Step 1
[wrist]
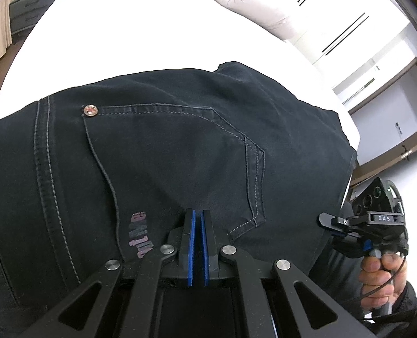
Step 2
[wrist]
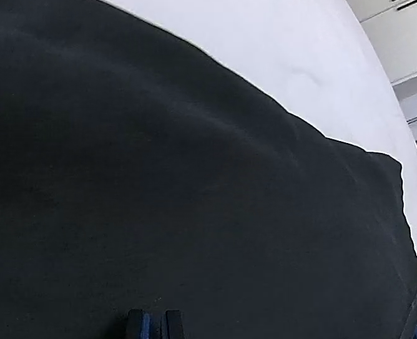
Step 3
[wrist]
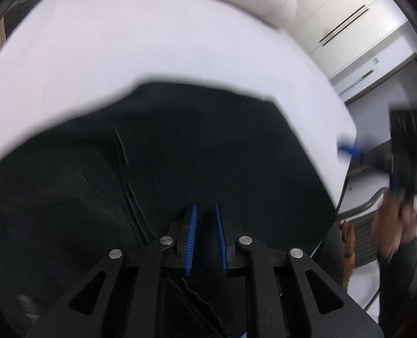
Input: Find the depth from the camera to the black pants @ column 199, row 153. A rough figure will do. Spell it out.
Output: One hundred forty-four millimetres.
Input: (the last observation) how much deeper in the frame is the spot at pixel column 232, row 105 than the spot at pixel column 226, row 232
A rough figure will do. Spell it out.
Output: One hundred ten millimetres.
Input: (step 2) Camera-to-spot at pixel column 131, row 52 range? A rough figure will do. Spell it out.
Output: One hundred fifty-two millimetres.
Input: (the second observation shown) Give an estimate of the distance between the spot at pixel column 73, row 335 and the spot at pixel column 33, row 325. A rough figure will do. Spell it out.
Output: Thirteen millimetres.
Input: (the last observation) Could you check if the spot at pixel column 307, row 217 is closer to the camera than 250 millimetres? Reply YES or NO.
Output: YES.
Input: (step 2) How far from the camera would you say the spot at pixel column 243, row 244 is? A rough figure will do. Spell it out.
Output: One hundred seventy millimetres.
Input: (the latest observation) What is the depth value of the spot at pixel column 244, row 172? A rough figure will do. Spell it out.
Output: One hundred fifty-nine millimetres.
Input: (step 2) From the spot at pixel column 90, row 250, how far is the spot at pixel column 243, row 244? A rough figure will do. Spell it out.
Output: Seventy-five millimetres.
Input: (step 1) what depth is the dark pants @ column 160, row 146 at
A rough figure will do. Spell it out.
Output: One hundred eight millimetres.
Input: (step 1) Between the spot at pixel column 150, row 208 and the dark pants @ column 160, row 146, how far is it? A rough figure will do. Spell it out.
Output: Thirty-nine millimetres.
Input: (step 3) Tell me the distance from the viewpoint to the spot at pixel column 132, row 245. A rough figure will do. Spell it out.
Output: Ninety-five millimetres.
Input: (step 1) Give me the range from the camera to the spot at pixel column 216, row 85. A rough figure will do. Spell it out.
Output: One hundred sixty-five millimetres.
